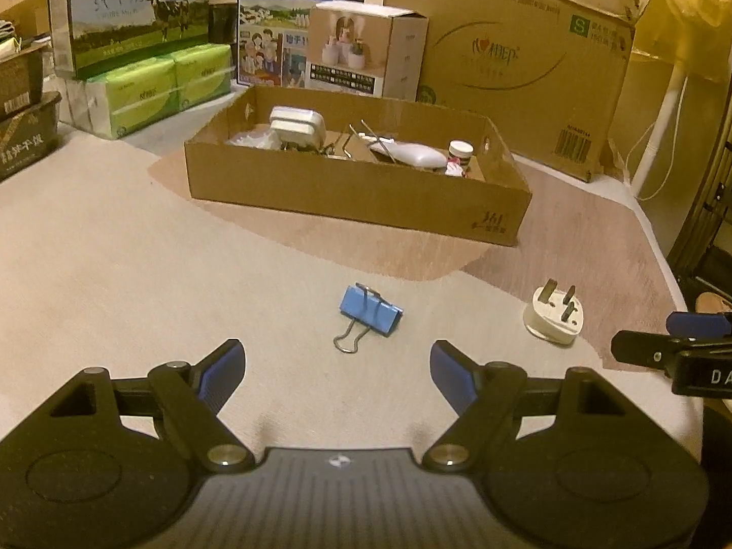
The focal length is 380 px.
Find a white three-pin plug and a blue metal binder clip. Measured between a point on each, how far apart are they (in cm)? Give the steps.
White three-pin plug: pixel (553, 317), depth: about 26.8 cm
Blue metal binder clip: pixel (368, 314), depth: about 26.7 cm
Offset in the image plane: about 15.3 cm
Depth offset = 26.8 - 26.7 = 0.1 cm
Distance = sqrt(offset in the image plane^2 + depth offset^2) = sqrt(15.3^2 + 0.1^2) = 15.3 cm
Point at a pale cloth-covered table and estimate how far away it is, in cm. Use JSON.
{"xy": [95, 257], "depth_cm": 29.5}
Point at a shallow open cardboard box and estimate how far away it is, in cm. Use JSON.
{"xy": [349, 186], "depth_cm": 34.2}
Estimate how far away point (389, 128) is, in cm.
51.4
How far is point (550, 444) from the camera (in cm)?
5.6
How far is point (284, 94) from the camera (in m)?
0.499
